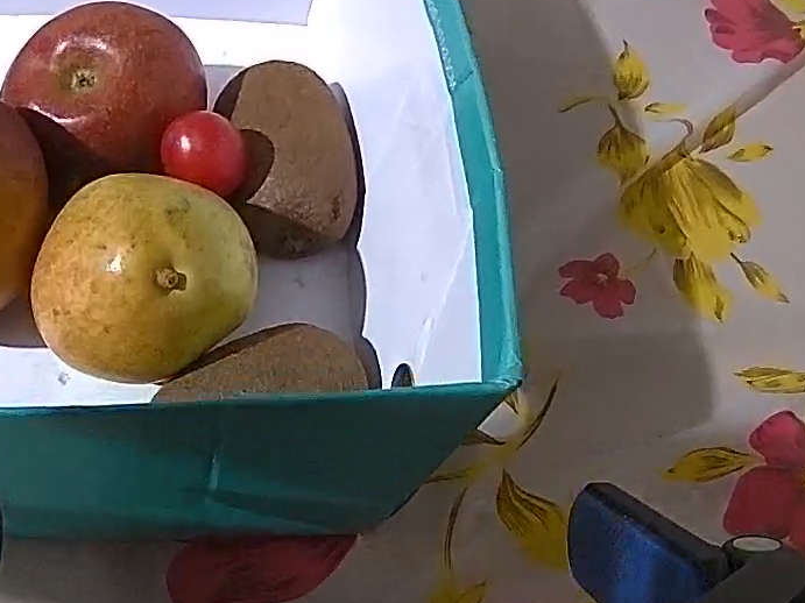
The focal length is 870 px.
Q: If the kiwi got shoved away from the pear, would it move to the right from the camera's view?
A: yes
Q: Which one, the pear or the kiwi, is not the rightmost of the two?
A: the pear
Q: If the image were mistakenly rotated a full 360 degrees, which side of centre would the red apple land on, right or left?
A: left
